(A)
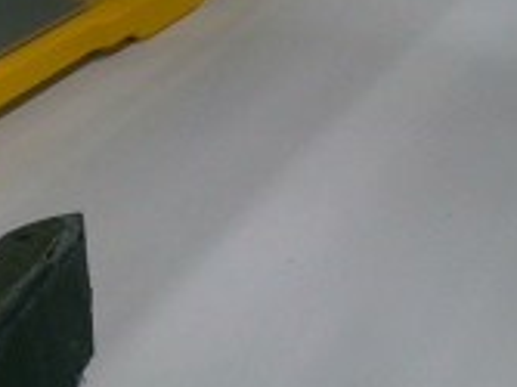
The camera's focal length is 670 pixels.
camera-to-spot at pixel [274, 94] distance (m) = 0.339
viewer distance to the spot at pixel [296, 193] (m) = 0.288
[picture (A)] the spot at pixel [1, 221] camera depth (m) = 0.267
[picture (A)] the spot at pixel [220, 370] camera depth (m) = 0.225
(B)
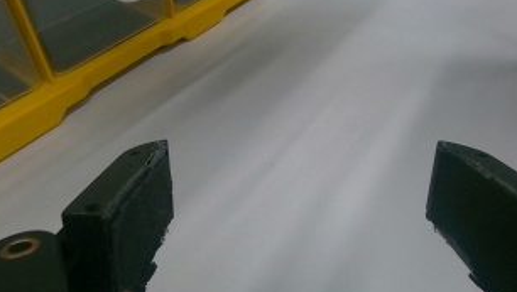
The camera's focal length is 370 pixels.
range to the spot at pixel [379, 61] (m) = 0.347
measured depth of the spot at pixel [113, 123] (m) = 0.273
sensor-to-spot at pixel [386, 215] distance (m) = 0.231
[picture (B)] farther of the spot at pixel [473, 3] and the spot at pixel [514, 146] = spot at pixel [473, 3]
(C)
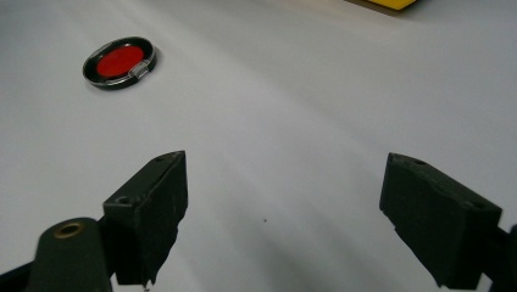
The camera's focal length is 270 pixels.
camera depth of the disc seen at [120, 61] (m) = 0.227
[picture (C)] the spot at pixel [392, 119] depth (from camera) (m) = 0.158
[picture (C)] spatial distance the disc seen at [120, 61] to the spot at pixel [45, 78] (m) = 0.080
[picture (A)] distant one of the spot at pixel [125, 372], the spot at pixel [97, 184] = spot at pixel [97, 184]
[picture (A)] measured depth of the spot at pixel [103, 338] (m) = 0.230
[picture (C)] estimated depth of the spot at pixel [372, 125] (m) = 0.158
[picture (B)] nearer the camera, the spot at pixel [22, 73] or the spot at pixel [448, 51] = spot at pixel [22, 73]
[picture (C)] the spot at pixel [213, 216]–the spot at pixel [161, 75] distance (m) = 0.134
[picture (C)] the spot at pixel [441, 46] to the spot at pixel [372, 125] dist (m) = 0.090
